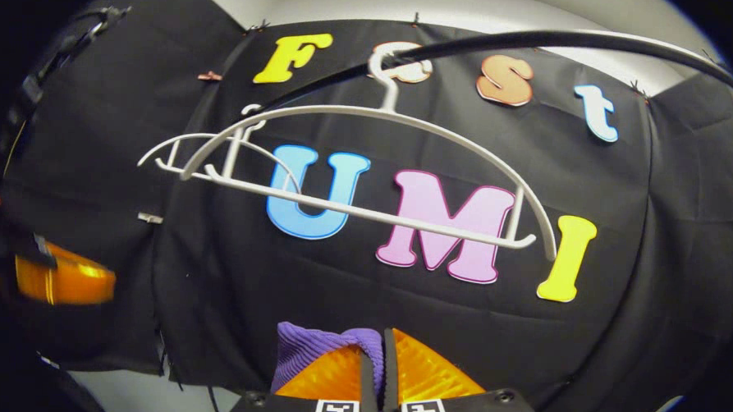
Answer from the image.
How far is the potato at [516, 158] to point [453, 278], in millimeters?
No potato in this image
Can you tell if the black rail at [549, 39] is more than 48 millimeters away from the camera? True or false?
True
Tell me how far into the scene point [537, 192] sits, measured from the camera. I need it in millimeters.
Around 671 millimeters
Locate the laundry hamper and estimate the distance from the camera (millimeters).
Not in the image
Using depth, how far is point [434, 187] from point [436, 287], in millimeters?
Around 324 millimeters
